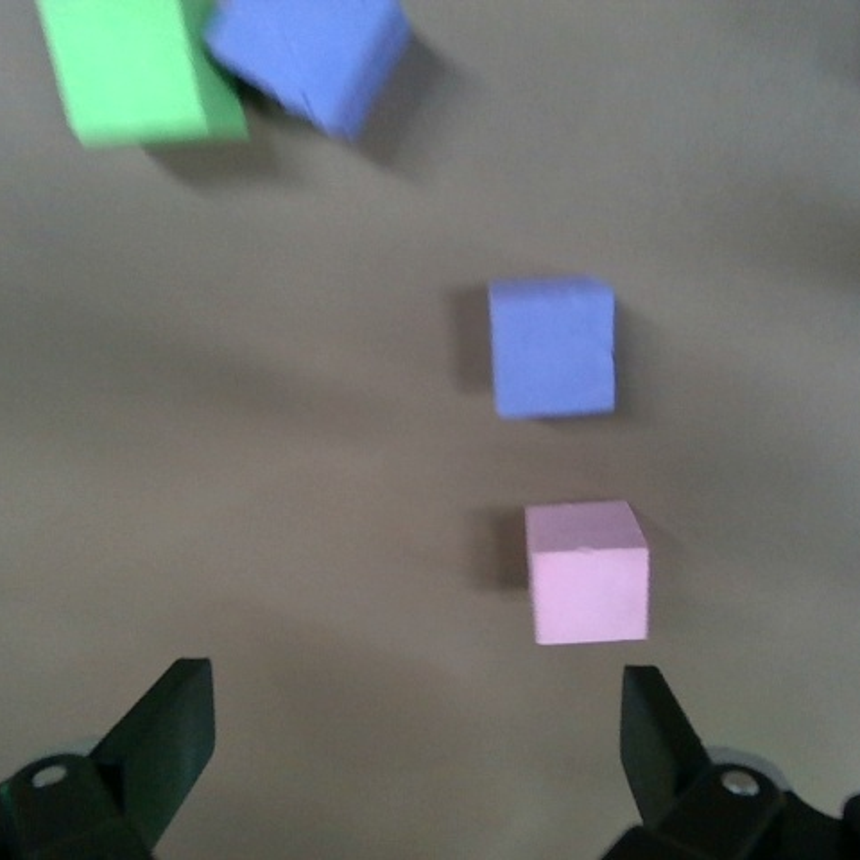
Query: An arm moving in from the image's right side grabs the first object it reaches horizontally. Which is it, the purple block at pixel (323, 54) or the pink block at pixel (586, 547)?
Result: the pink block
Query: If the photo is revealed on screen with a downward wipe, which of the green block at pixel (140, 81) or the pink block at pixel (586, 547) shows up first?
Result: the green block
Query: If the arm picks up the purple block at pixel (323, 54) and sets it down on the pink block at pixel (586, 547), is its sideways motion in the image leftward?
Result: no
